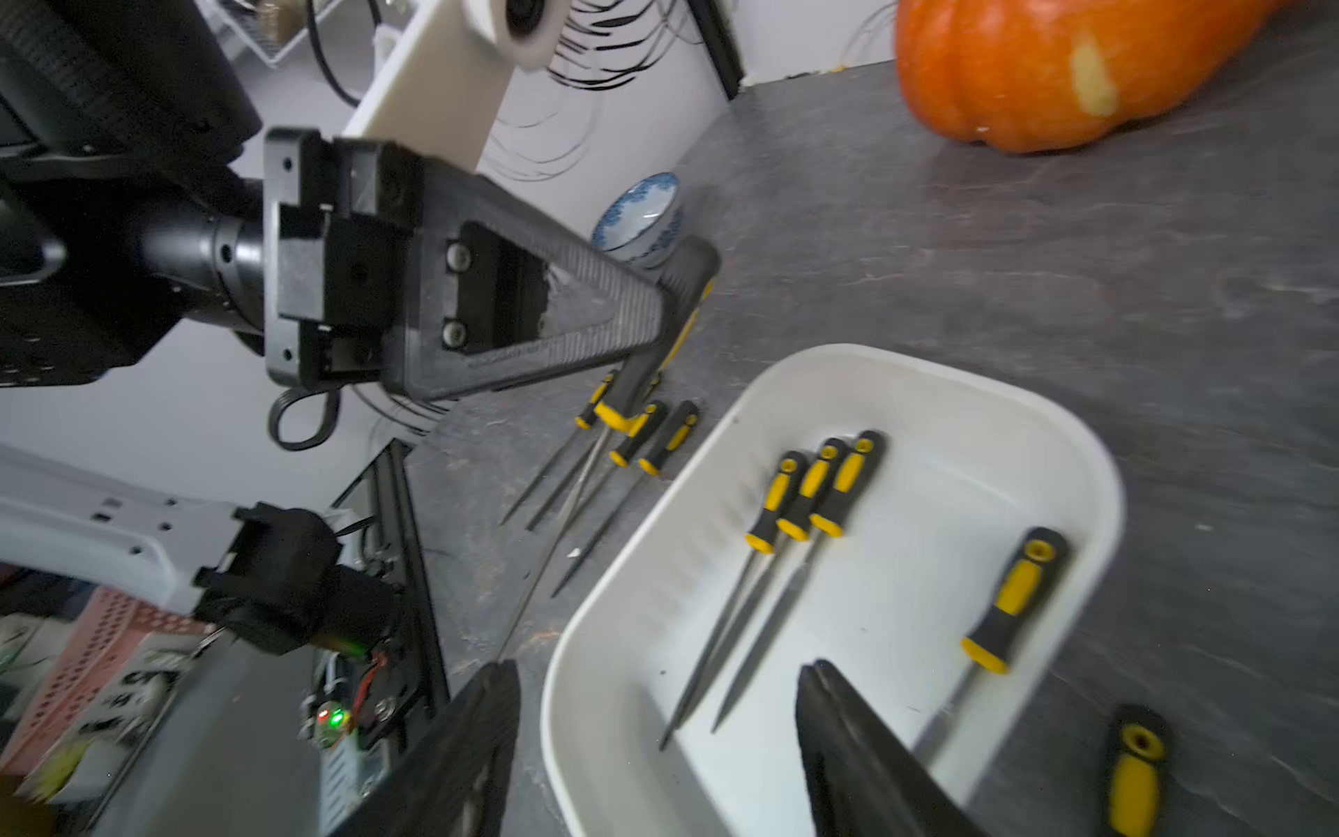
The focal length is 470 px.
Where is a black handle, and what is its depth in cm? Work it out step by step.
Location: (820, 475)
Edge pixels: (790, 536), (835, 437)
Apparent size = sqrt((835 - 790)^2 + (536 - 437)^2) = 109 px
Real size ≈ 6.1 cm
Depth = focal length * real size / apparent size = 470 * 6.1 / 109 = 26.3 cm
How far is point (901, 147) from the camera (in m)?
0.423
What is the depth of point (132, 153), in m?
0.150
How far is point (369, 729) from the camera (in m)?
0.366
